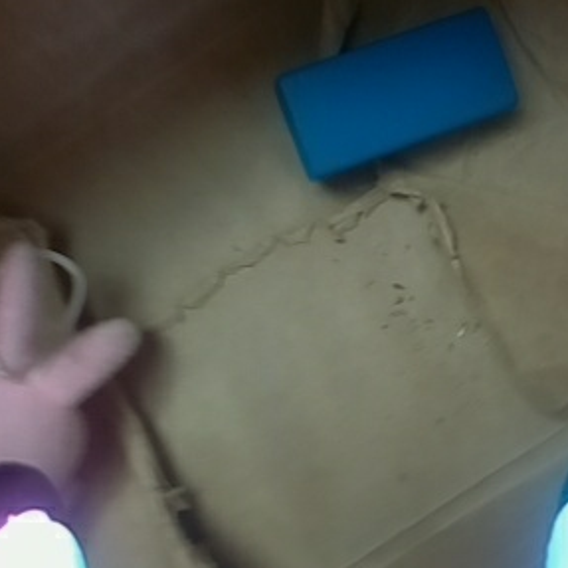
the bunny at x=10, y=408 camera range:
16.4 cm
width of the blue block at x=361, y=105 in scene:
3.1 cm
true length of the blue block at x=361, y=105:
6.4 cm
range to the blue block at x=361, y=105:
18.4 cm
